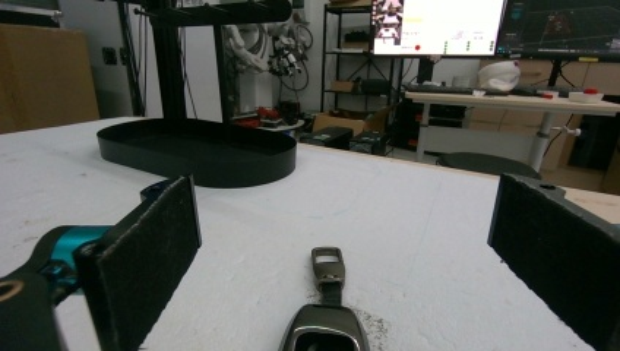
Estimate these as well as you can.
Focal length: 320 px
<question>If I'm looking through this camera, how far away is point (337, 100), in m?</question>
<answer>3.5 m</answer>
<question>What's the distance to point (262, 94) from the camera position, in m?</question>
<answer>3.2 m</answer>
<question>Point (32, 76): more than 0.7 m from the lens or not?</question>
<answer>Yes</answer>
